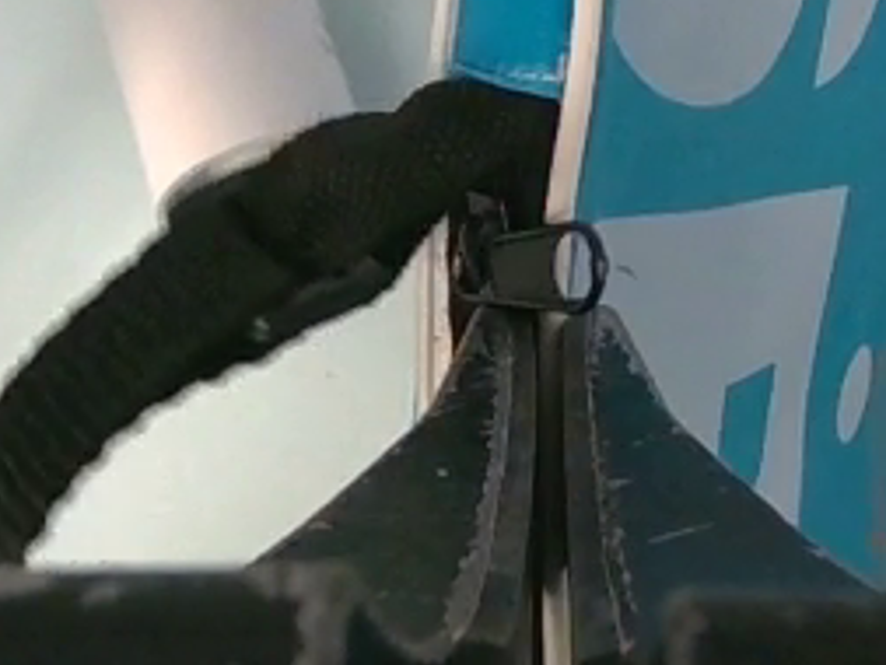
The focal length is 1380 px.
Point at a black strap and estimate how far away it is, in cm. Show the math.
Position in the image: (281, 246)
Endpoints: (165, 223), (260, 357)
Span in pixels = √((260 − 165)² + (357 − 223)²) = 164 px
True span ≈ 1.7 cm
Depth = focal length × true span / span in pixels = 1380 × 1.7 / 164 = 14.3 cm
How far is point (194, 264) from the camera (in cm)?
13.5
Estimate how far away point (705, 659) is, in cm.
3.4
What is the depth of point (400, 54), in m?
0.43
